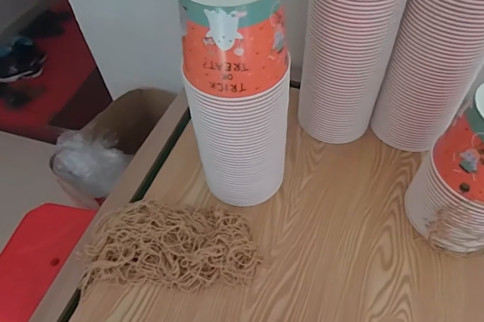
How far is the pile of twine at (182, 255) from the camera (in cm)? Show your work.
Edge pixels: (81, 252), (254, 244)
True span ≈ 31.0 cm
Apparent span = √((254 − 81)² + (252 − 244)²) = 173 px
Focal length ≈ 380 px
Depth = focal length × true span / apparent span = 380 × 31.0 / 173 = 68.1 cm
